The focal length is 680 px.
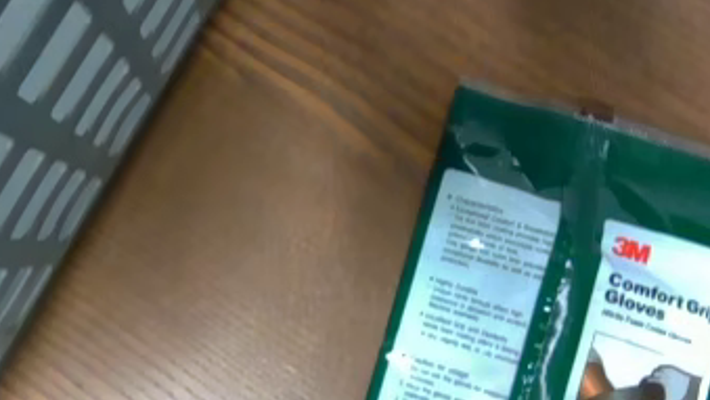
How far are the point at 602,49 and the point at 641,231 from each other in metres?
0.09

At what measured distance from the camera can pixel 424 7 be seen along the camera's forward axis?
12.29 inches

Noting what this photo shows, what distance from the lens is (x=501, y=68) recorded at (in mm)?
309

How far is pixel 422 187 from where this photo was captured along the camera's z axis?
300mm

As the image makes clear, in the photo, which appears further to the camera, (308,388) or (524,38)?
(524,38)

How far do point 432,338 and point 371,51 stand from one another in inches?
5.09

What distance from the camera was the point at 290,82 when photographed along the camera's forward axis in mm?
305

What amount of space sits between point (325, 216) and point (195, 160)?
63 millimetres

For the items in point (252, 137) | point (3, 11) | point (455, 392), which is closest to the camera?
point (3, 11)

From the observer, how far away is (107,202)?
0.970ft

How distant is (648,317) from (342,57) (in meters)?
0.17

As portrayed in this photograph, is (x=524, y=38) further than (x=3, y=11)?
Yes

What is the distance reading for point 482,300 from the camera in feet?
0.93

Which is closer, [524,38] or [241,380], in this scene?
[241,380]

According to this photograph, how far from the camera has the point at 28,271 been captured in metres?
0.22

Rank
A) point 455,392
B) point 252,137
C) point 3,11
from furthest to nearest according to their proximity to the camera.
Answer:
point 252,137 → point 455,392 → point 3,11

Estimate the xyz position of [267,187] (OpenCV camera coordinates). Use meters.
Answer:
(-0.039, -0.006, 0.299)

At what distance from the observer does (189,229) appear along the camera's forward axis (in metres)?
0.29

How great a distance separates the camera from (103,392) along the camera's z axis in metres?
0.28

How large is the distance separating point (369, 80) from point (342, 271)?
86mm

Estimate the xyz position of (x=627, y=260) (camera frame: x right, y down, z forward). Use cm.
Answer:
(11.1, 2.5, 28.4)

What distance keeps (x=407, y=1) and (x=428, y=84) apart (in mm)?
41

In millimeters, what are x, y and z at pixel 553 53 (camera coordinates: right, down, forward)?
(89, -66, 311)
